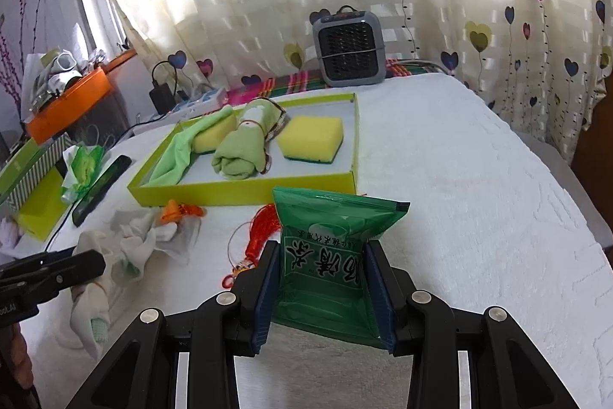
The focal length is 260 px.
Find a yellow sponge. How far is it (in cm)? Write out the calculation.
Location: (311, 139)
Opposite edges: (276, 137), (342, 140)
Span in the image = √((342 - 276)² + (140 - 137)²) = 66 px
Physical span ≈ 6.9 cm
Depth = focal length × physical span / span in the image = 260 × 6.9 / 66 = 27.2 cm
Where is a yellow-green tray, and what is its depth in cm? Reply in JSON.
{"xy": [245, 190], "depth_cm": 23.0}
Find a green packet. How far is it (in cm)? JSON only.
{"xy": [335, 263], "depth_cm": 11.2}
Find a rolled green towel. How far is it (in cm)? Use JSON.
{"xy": [241, 152], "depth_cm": 25.0}
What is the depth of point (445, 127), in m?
0.284
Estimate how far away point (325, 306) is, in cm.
10.6
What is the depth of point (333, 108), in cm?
32.2
